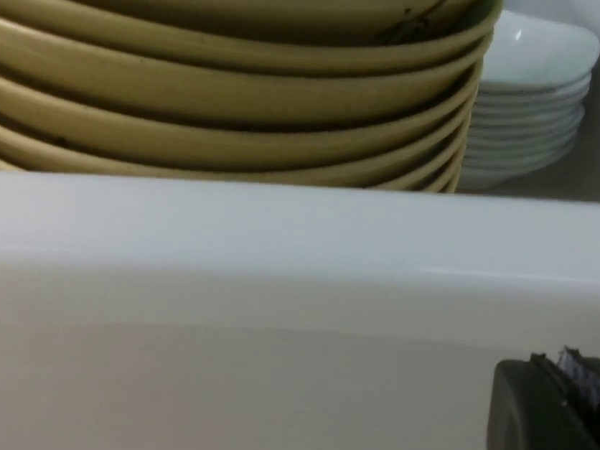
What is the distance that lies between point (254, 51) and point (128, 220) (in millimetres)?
58

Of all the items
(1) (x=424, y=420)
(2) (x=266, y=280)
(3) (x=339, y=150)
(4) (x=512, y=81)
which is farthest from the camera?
(4) (x=512, y=81)

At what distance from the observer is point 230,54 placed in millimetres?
164

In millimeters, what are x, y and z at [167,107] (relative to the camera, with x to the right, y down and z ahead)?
(-35, -31, 175)

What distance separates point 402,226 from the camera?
13.5cm

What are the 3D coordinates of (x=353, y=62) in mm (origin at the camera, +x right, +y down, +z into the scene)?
(14, -43, 174)

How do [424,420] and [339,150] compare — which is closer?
[424,420]

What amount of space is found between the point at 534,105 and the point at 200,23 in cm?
24.3

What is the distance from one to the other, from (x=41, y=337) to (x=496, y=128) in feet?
0.943

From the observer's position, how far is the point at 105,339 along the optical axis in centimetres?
14.2

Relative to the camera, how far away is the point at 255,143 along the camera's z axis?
179 mm

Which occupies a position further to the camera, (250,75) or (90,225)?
(250,75)

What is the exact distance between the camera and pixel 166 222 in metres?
0.132

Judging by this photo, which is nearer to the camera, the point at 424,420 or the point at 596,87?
the point at 424,420

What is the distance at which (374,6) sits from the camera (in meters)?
0.173

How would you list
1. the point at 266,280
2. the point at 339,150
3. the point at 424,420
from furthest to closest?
the point at 339,150, the point at 424,420, the point at 266,280

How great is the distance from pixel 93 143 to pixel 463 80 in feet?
0.393

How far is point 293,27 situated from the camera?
6.65 inches

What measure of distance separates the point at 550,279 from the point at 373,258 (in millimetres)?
35

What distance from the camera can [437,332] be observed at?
0.133 meters

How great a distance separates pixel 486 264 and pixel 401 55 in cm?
7.6

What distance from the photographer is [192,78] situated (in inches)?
6.56

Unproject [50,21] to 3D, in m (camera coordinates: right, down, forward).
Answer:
(-0.062, -0.051, 0.165)
